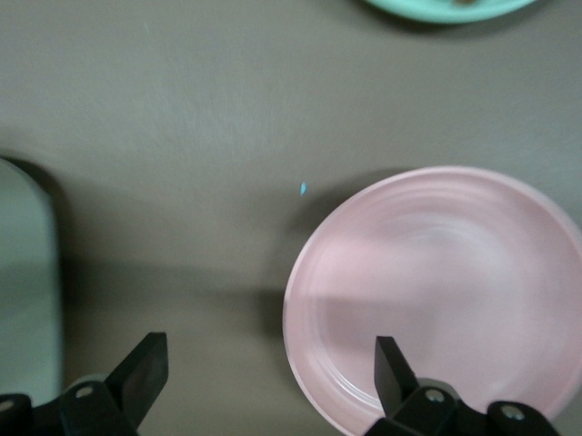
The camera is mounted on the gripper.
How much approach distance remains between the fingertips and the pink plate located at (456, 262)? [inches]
approx. 3.1 inches
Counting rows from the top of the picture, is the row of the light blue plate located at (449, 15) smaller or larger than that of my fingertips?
smaller
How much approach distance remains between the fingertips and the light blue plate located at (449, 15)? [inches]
approx. 2.3 inches
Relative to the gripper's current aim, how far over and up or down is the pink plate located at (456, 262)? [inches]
4.8 inches right, 1.1 inches up
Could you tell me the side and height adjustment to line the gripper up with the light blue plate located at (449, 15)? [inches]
4.0 inches right, 7.1 inches up
